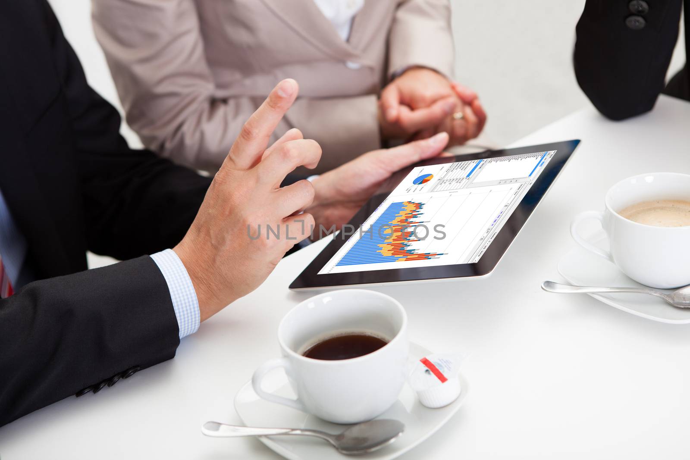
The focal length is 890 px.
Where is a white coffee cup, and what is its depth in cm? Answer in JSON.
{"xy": [341, 376], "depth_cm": 54.9}
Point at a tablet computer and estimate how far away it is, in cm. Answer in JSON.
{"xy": [441, 218], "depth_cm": 73.2}
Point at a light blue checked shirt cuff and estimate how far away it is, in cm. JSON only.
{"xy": [179, 291], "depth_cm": 68.1}
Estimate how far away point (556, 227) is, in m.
0.77
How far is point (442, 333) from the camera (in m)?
0.67
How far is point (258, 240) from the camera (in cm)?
69.4
